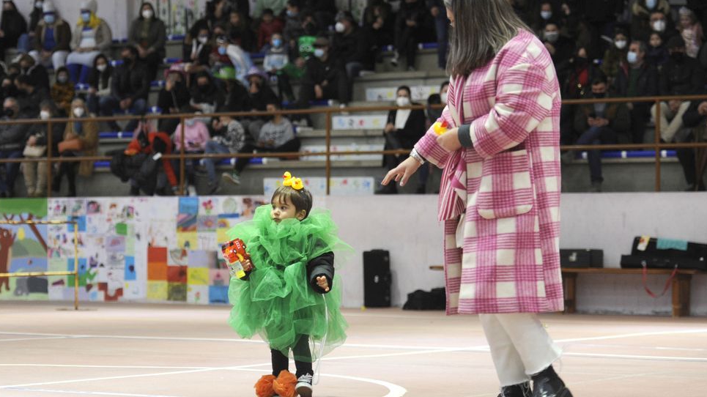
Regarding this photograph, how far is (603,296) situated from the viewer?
14607mm

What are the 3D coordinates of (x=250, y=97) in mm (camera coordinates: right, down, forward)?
(-1586, -1558, 18518)

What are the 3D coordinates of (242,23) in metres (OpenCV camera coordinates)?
(-1.95, -3.07, 20.97)

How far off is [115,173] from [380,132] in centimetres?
408

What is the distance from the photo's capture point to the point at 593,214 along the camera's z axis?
14.7 metres

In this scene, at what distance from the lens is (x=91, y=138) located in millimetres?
18877

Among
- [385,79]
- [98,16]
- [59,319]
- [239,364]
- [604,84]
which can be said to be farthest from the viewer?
[98,16]

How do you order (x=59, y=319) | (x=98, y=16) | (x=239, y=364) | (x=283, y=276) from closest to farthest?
1. (x=283, y=276)
2. (x=239, y=364)
3. (x=59, y=319)
4. (x=98, y=16)

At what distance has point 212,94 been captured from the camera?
19.6 metres

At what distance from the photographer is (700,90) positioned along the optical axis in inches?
603

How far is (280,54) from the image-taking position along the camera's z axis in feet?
65.9

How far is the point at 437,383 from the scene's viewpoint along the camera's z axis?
6.62m

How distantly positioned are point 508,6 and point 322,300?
2.10 metres

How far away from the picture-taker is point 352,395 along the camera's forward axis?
20.1 ft

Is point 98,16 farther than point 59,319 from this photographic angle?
Yes

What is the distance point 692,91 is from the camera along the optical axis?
15375mm

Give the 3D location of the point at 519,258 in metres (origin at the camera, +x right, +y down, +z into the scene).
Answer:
(0.62, 0.22, 4.49)

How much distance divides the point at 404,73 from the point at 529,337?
46.9ft

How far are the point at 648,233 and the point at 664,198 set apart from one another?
1.55 ft

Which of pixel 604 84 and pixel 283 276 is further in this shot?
pixel 604 84

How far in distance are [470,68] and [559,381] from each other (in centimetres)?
126

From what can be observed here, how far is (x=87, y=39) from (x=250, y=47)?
3.58 metres

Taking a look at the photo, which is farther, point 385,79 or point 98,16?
point 98,16
